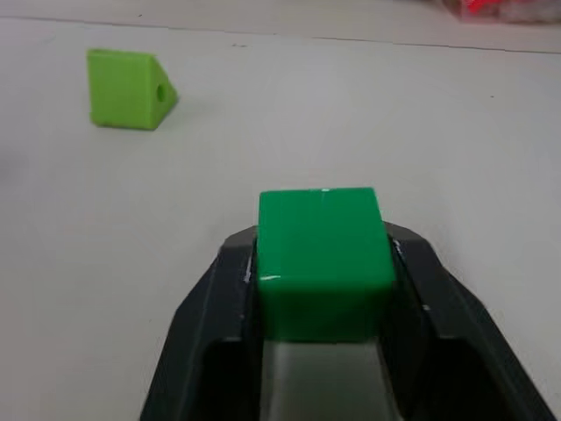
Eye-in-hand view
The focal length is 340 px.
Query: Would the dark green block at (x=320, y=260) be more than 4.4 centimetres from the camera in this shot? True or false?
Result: true
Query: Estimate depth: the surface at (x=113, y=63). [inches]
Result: 5.4 inches
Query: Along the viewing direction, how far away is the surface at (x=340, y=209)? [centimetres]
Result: 7.9 centimetres
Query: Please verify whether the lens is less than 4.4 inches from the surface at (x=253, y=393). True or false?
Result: true
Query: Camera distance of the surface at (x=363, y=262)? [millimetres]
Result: 69 millimetres
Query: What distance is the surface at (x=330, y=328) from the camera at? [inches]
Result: 3.0 inches
